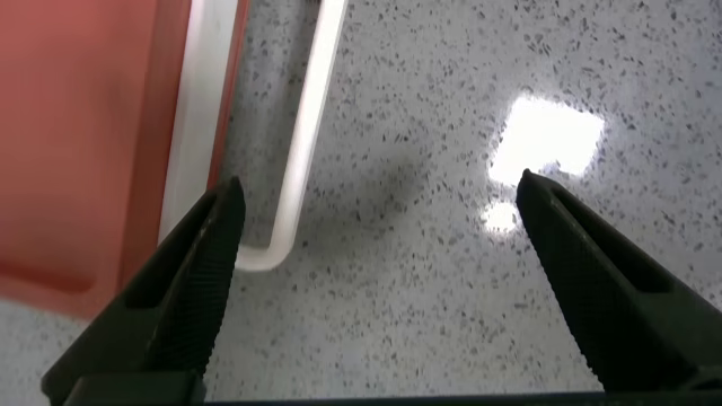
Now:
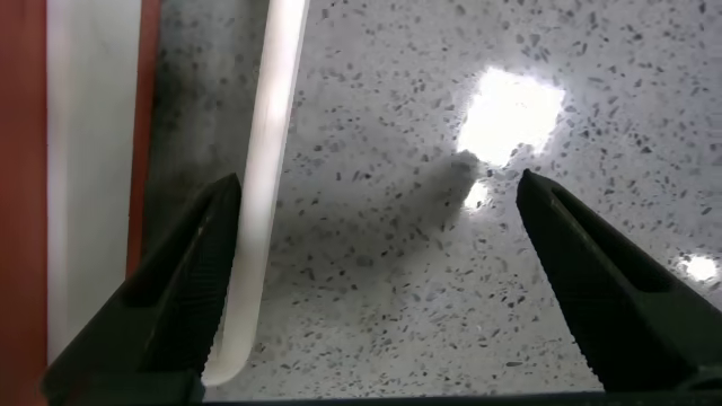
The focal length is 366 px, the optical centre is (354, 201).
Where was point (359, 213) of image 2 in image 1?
[398, 167]
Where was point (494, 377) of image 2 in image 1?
[504, 315]
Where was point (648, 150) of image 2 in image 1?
[632, 126]
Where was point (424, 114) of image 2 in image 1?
[451, 92]
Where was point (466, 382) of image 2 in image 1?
[479, 318]
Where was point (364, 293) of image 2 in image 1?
[399, 233]
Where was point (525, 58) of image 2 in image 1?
[530, 51]
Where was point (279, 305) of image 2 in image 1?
[331, 239]
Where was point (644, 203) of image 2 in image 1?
[631, 171]
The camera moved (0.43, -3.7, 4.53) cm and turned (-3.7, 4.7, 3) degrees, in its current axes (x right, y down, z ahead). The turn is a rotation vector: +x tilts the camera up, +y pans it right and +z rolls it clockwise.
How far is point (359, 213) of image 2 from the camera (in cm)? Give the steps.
In image 1: (398, 167)
Lens distortion: small
With the camera's turn undone = (398, 167) rotated by (3.7, -4.7, -3) degrees = (366, 142)
Disparity in y = 142 − 213 = -71 px
Pixels from centre = 142 − 201 = -59 px
Depth = (focal length × move down − pixels from centre × move ahead) / disparity = (366 × (-3.7) − (-59) × 4.53) / (-71) = (-1354.2 − (-267.27)) / (-71) = -1086.93 / (-71) = 15.3 cm
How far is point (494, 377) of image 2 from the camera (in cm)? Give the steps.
In image 1: (504, 315)
Lens distortion: small
With the camera's turn undone = (504, 315) rotated by (3.7, -4.7, -3) degrees = (473, 280)
Disparity in y = 280 − 377 = -97 px
Pixels from centre = 280 − 201 = 79 px
Depth = (focal length × move down − pixels from centre × move ahead) / disparity = (366 × (-3.7) − 79 × 4.53) / (-97) = (-1354.2 − 357.87) / (-97) = -1712.07 / (-97) = 17.7 cm
